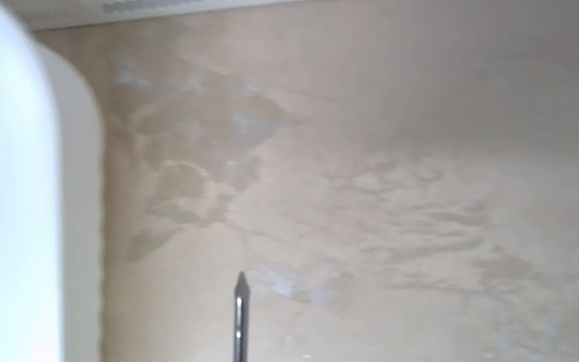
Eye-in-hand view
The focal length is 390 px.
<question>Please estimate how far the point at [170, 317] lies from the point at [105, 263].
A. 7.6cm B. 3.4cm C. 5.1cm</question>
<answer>C</answer>
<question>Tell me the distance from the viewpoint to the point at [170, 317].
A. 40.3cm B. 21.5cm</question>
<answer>B</answer>
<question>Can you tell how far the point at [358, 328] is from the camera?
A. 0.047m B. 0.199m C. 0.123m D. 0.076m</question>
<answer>B</answer>
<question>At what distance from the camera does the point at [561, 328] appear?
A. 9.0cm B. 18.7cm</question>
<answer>B</answer>
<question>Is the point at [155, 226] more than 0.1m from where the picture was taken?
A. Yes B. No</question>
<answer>A</answer>
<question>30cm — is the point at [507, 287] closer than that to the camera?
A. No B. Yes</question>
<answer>B</answer>
